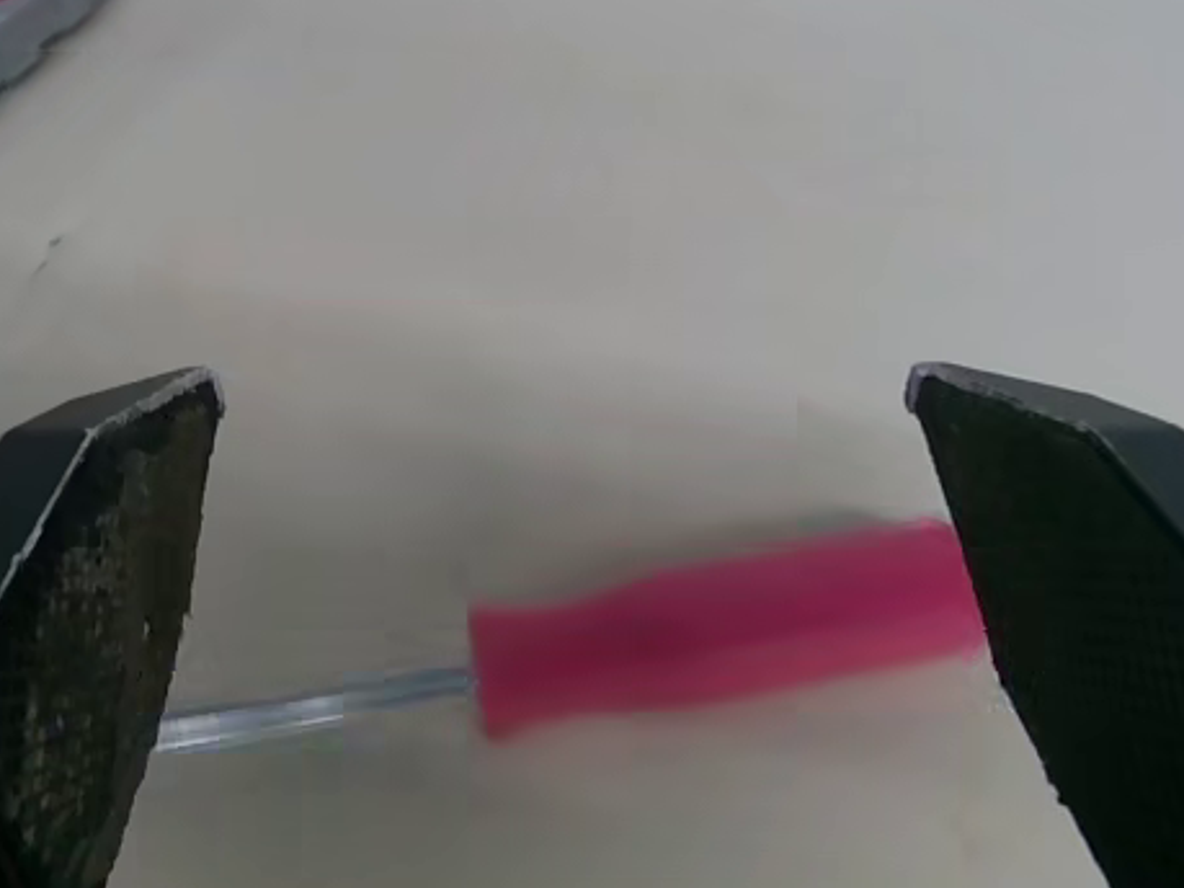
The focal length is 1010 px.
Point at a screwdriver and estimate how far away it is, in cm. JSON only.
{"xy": [726, 625], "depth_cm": 14.0}
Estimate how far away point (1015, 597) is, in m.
0.083
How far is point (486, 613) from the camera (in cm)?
15.3
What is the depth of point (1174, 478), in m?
0.068
